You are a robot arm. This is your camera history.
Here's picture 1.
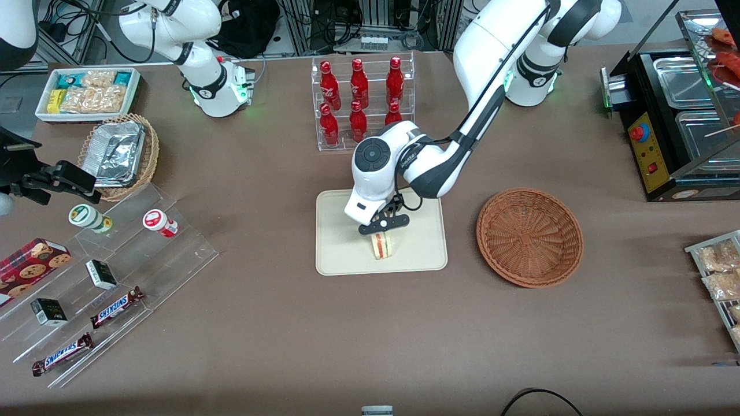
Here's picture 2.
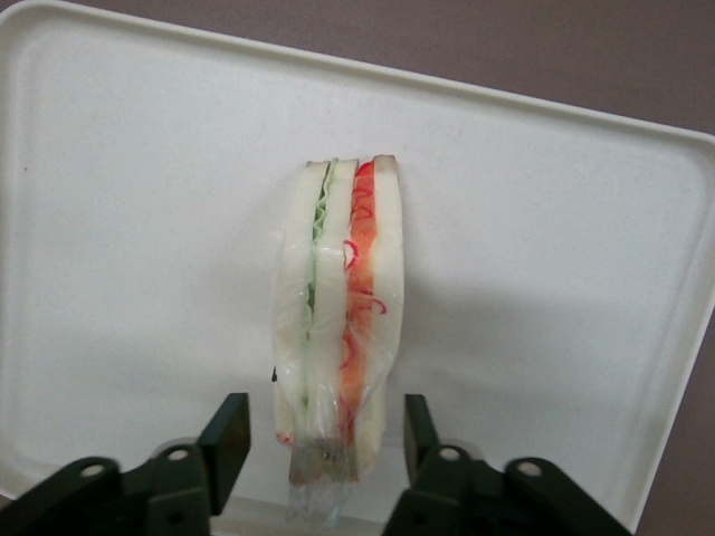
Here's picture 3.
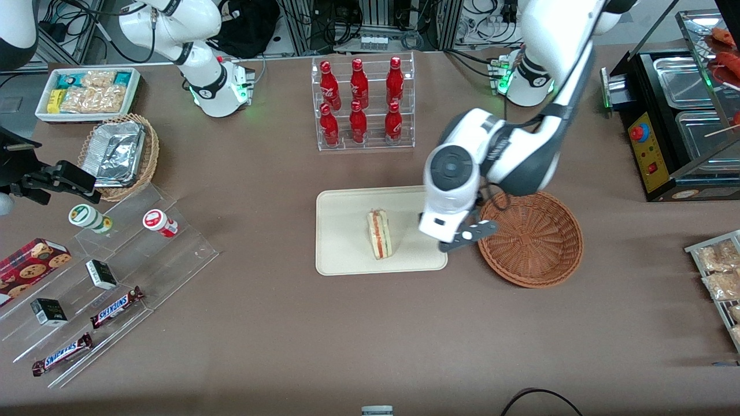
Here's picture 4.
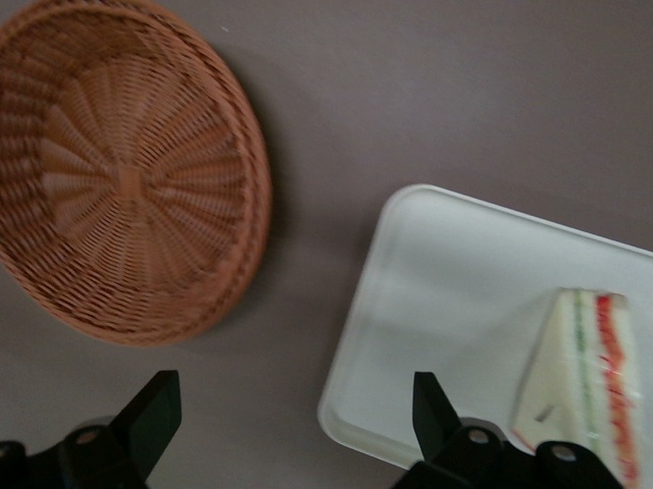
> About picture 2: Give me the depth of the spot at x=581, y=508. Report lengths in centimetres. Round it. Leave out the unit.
9
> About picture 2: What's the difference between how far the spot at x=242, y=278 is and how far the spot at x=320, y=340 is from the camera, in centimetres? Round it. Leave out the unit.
7
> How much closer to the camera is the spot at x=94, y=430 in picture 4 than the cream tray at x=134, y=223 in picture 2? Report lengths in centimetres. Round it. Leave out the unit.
12
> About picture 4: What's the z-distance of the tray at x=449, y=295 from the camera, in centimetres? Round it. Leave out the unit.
35
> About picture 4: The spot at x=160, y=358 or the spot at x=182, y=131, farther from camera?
spot at x=160, y=358
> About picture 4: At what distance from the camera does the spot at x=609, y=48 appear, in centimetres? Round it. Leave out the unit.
28
